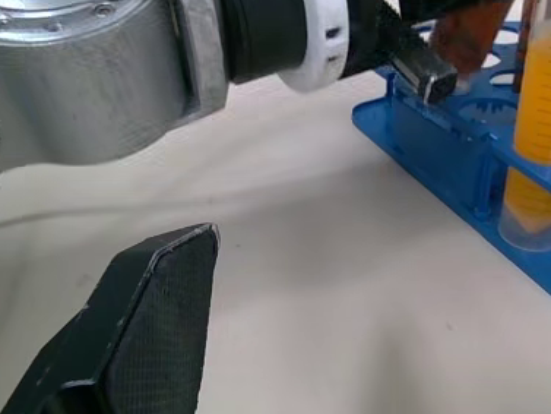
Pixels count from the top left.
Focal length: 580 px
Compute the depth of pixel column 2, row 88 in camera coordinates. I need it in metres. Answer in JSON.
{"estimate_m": 0.149}
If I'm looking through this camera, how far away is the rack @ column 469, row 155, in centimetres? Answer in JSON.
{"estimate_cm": 23.1}
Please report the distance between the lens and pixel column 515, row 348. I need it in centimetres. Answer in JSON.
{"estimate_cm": 18.6}
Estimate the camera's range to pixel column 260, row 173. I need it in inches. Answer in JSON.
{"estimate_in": 11.6}
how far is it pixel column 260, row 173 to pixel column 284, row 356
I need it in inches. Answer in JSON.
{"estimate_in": 4.7}
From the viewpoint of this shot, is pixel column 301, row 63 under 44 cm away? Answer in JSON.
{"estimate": true}
